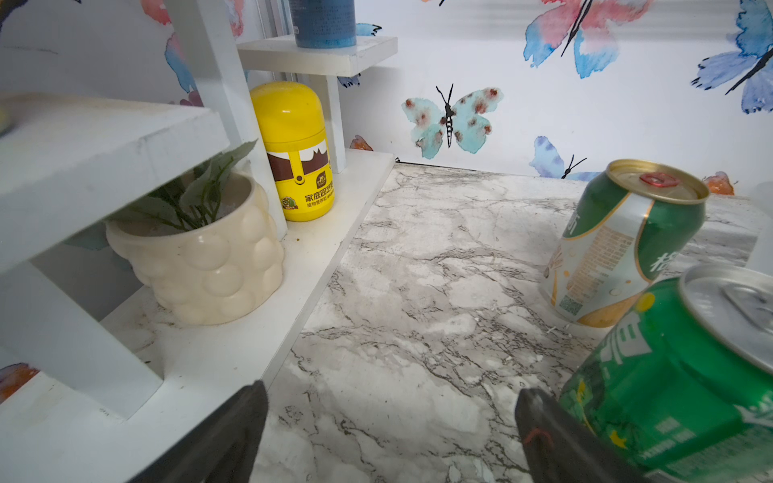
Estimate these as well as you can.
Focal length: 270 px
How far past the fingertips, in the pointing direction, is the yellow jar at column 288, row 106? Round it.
21 centimetres
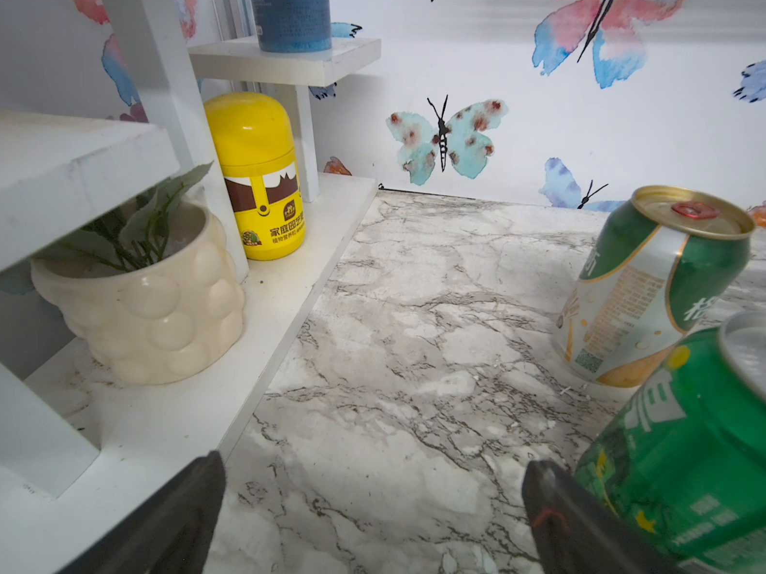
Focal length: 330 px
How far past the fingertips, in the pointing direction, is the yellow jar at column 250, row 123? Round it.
21 centimetres
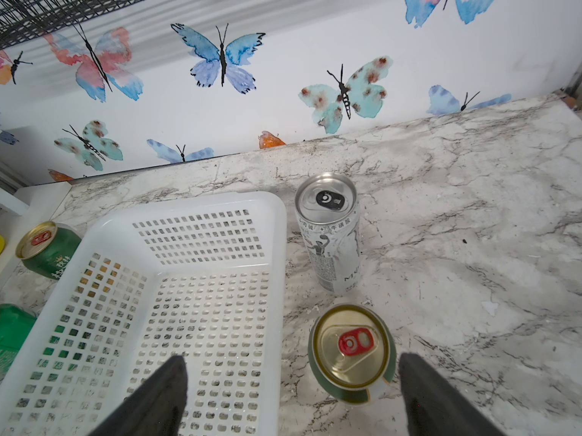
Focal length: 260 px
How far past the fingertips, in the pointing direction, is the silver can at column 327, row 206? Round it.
14 centimetres
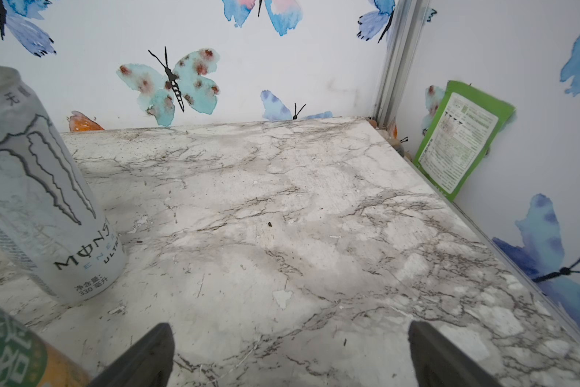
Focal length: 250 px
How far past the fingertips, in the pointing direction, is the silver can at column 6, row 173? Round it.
5 centimetres
